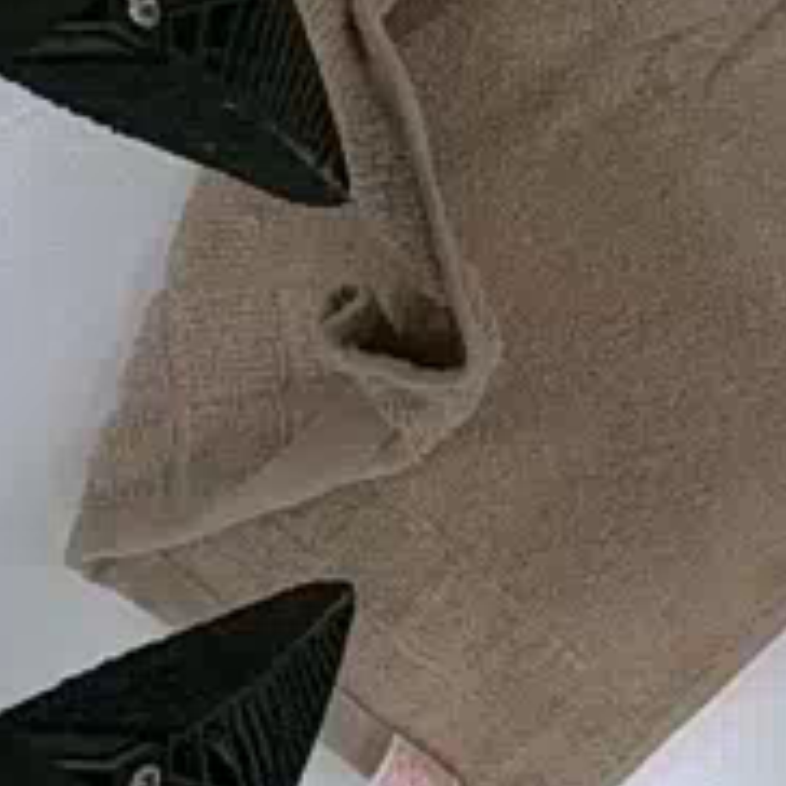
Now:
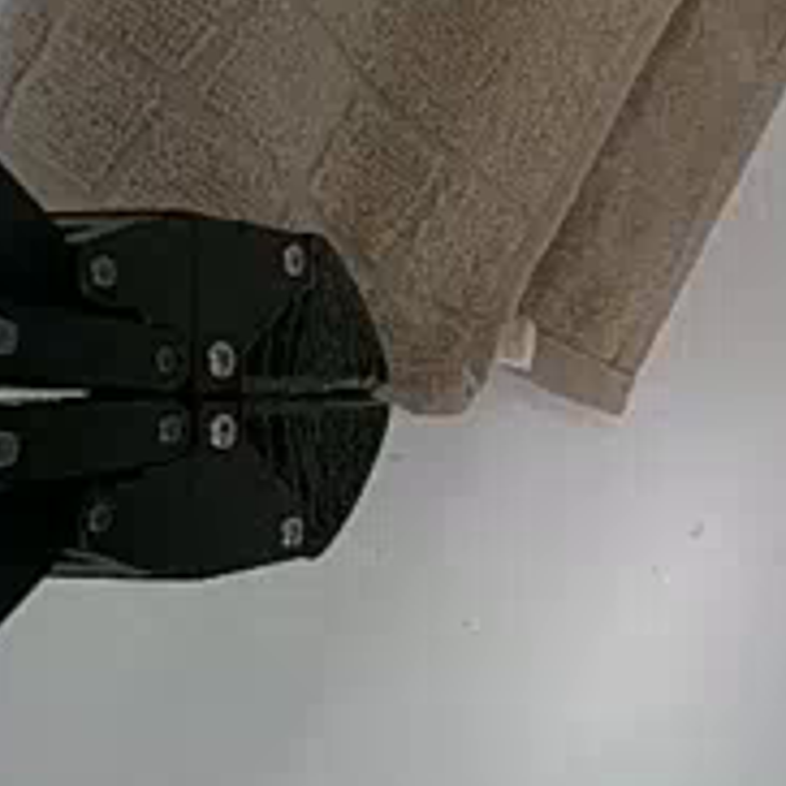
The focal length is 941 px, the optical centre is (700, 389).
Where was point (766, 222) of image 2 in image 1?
[715, 756]
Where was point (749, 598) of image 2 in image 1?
out of view
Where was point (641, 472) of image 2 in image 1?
out of view
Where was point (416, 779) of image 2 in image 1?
out of view
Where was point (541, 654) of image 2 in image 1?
out of view
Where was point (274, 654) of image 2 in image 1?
out of view
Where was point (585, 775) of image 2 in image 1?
out of view
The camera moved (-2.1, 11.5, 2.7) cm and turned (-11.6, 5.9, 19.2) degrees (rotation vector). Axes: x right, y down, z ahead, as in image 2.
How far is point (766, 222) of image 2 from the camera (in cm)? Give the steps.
Same point in image 1: (715, 756)
Lens distortion: small
Corrected for the turn = (715, 756) rotated by (11.6, -5.9, -19.2) degrees = (704, 545)
Shift in y = 545 − 222 = 323 px
Pixels from centre = 545 − 389 = 156 px
Depth = (focal length × move down − pixels from centre × move ahead) ÷ shift = (941 × 11.5 − 156 × 2.7) ÷ 323 = (10821.5 − 421.2) ÷ 323 = 10400.3 ÷ 323 = 32.2 cm
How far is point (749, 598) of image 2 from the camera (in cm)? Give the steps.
Same point in image 1: out of view, so can't triangulate
Depth by eye ≈ 35.6 cm
